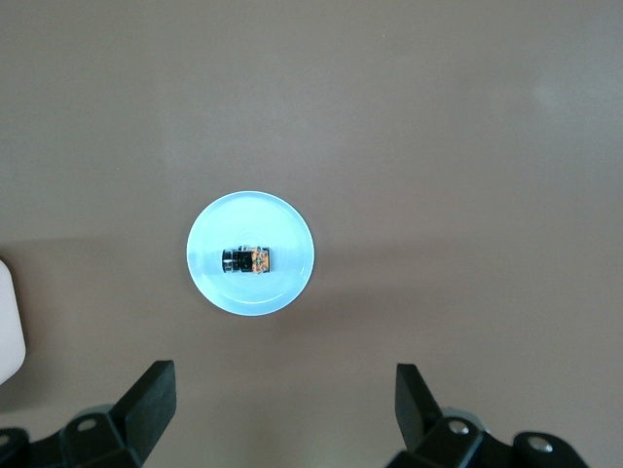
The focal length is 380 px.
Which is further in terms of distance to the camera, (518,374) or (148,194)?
(518,374)

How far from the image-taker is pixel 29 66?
51.5cm

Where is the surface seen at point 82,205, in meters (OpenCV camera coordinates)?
(-0.337, -0.044, 0.543)

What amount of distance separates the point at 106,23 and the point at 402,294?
0.574m

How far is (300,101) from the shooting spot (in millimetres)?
539

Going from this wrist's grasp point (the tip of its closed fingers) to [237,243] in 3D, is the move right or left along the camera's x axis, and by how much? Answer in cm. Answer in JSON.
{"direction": "left", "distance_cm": 10.3}

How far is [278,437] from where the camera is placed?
0.607m

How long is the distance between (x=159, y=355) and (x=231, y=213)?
0.250 m

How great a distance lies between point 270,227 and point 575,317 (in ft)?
1.678

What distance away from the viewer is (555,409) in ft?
2.049

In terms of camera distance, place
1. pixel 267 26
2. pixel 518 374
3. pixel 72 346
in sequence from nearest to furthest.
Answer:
pixel 267 26
pixel 72 346
pixel 518 374

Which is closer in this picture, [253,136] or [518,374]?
[253,136]

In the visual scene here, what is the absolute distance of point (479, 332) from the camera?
0.599 meters

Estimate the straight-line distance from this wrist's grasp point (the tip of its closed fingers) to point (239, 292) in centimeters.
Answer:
41.7

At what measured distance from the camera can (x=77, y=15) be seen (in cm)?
50.9

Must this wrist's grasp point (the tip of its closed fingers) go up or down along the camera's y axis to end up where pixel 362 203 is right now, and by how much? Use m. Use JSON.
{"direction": "up", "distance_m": 0.108}

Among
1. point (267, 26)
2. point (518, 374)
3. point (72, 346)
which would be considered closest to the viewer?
point (267, 26)

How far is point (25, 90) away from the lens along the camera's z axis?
0.518 meters

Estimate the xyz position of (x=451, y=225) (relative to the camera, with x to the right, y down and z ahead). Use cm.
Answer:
(20.9, -1.5, 57.4)

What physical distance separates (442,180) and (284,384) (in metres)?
0.399

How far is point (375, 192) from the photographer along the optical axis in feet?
1.843

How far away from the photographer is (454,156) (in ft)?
1.837

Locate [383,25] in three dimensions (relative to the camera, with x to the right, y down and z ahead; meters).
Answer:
(0.098, -0.297, 0.530)

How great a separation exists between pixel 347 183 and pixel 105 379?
0.479 metres

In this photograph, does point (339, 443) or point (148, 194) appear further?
point (339, 443)

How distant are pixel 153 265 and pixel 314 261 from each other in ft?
0.792

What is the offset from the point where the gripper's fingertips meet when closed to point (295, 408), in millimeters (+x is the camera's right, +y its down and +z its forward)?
(-19, 217, 438)
